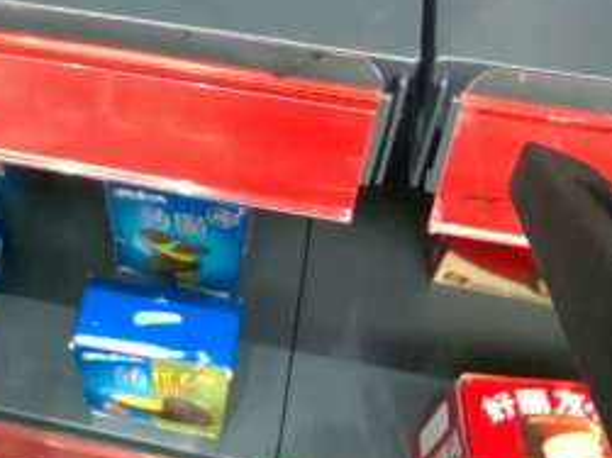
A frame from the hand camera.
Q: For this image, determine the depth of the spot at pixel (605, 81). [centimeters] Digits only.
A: 20.9
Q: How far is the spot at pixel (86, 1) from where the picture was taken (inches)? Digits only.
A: 8.3
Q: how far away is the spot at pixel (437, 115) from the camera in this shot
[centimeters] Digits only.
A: 21.1
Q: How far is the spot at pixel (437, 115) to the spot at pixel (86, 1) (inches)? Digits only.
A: 3.9
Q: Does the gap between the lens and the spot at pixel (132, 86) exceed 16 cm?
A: yes
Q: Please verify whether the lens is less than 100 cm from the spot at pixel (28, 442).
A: yes
